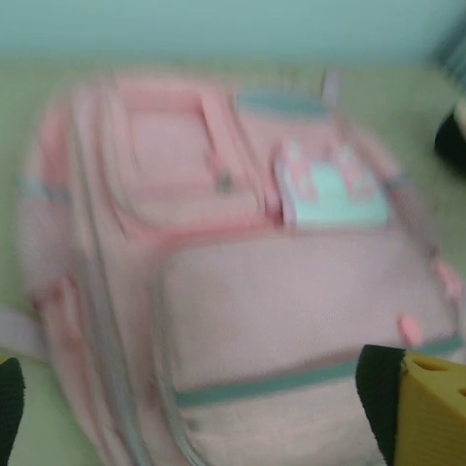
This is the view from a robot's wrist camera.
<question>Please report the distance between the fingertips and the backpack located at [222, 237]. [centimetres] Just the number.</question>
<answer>17.7</answer>
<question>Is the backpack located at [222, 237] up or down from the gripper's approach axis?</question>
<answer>down</answer>
